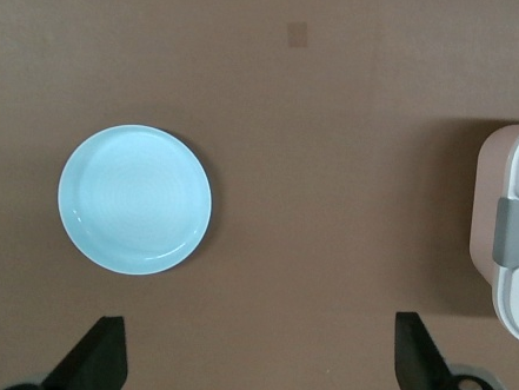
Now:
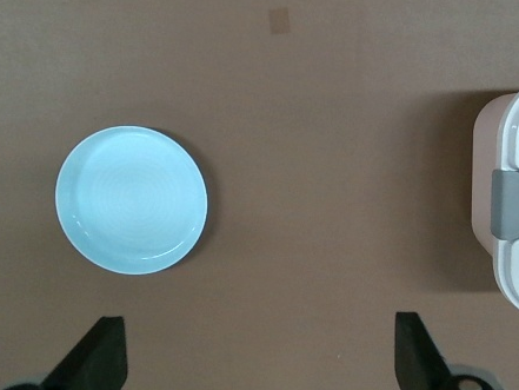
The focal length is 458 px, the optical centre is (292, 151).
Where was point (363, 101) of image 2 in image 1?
[372, 120]
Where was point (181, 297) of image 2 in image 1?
[176, 301]
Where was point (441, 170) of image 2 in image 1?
[444, 193]
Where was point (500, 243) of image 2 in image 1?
[501, 270]
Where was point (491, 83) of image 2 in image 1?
[498, 112]
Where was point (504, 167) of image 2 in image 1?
[510, 196]
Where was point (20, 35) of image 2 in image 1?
[38, 26]
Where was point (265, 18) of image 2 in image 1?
[284, 31]
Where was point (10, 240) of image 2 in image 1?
[6, 231]
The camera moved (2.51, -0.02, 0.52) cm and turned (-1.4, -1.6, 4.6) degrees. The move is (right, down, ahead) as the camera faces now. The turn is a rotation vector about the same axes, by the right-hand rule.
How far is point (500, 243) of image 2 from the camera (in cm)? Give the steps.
Same point in image 1: (501, 270)
Lens distortion: small
Without the rotation = (501, 270) rotated by (1.4, 1.6, -4.6) degrees = (524, 242)
Parallax in x = 524 − 500 = 24 px
Pixels from centre = 524 − 292 = 232 px
Depth = (focal length × move right − pixels from centre × move ahead) ÷ parallax = (458 × 2.51 − 232 × 0.52) ÷ 24 = (1149.58 − 120.64) ÷ 24 = 1028.94 ÷ 24 = 42.9 cm
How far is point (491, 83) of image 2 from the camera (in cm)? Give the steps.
Same point in image 1: (498, 112)
Lens distortion: small
Without the rotation = (498, 112) rotated by (1.4, 1.6, -4.6) degrees = (510, 83)
Parallax in x = 510 − 491 = 19 px
Pixels from centre = 510 − 292 = 218 px
Depth = (focal length × move right − pixels from centre × move ahead) ÷ parallax = (458 × 2.51 − 218 × 0.52) ÷ 19 = (1149.58 − 113.36) ÷ 19 = 1036.22 ÷ 19 = 54.5 cm
